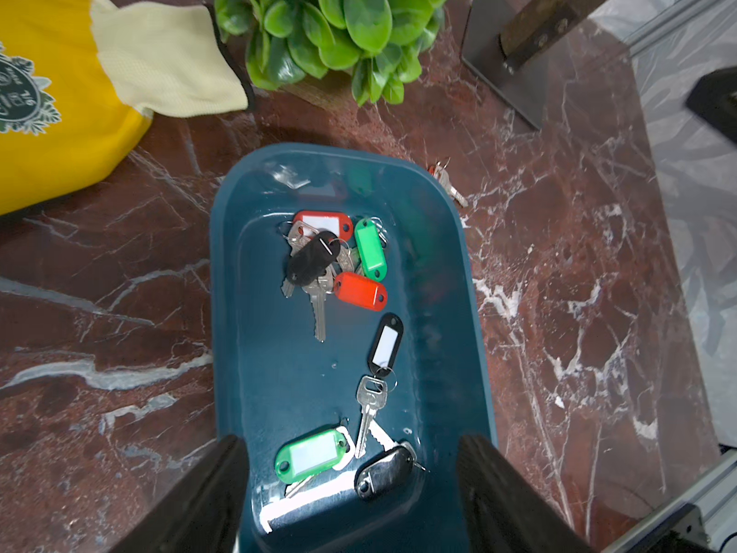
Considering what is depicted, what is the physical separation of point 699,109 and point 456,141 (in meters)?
0.185

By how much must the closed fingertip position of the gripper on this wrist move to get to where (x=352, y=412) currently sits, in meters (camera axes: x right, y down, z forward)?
(-0.007, 0.043, 0.132)

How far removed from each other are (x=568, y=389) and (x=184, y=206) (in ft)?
1.368

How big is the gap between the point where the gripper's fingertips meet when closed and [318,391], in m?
0.128

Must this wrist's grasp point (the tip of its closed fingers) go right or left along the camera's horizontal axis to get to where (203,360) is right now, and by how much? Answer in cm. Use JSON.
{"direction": "left", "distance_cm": 9.7}

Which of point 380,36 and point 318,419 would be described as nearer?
point 380,36

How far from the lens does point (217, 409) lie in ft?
0.430

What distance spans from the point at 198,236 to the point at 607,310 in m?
0.495

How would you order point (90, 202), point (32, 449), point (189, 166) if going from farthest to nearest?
1. point (189, 166)
2. point (90, 202)
3. point (32, 449)

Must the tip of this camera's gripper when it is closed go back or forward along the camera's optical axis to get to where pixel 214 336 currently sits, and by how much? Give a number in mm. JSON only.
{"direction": "forward", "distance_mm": 38}

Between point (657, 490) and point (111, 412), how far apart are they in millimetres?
603

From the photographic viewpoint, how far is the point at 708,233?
23.41 inches

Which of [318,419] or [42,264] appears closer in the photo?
[42,264]

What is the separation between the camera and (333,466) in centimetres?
21.0

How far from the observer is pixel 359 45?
14.9 cm

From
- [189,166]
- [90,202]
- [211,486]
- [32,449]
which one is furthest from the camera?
[189,166]

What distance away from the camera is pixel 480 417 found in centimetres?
21.1

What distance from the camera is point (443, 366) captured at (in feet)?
0.774

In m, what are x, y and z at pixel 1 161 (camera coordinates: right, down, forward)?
(-0.177, -0.052, 0.138)

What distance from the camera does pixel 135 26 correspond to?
174 millimetres

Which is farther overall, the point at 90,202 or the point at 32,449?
the point at 90,202

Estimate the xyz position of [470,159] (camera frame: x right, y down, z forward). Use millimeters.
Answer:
(109, -119, 343)

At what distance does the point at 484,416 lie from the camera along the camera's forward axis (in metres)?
0.208

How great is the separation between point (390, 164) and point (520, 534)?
0.180m

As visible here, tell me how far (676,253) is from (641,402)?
0.305 metres

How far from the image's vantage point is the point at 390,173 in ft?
0.681

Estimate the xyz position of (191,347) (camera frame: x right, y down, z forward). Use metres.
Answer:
(-0.109, 0.041, 0.184)
